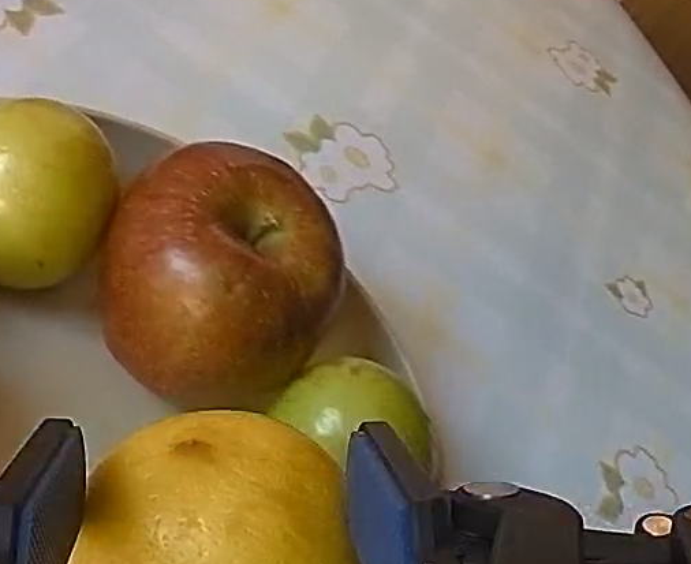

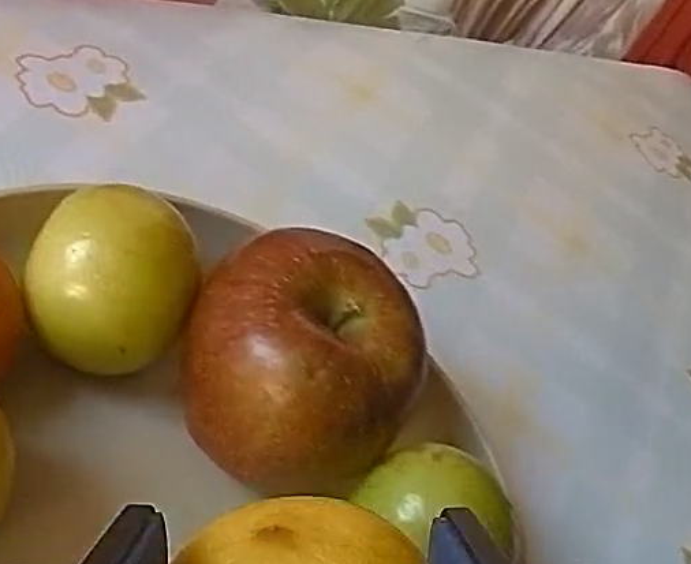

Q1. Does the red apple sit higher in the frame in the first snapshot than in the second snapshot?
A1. yes

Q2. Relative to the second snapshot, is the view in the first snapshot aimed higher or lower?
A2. lower

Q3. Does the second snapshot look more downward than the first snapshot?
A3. no

